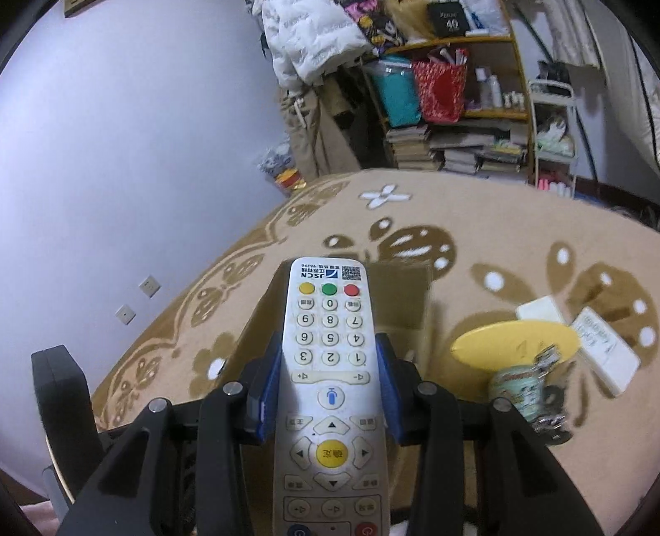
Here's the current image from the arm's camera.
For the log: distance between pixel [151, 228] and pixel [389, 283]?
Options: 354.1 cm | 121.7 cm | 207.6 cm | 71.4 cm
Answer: 121.7 cm
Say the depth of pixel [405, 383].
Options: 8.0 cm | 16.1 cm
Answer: 8.0 cm
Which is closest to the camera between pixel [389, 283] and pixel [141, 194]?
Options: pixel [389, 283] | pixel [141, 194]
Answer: pixel [389, 283]
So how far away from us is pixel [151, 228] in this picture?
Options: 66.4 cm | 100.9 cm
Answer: 100.9 cm
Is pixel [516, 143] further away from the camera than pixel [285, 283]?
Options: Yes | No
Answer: Yes
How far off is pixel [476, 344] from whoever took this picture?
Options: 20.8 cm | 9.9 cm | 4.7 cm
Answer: 20.8 cm
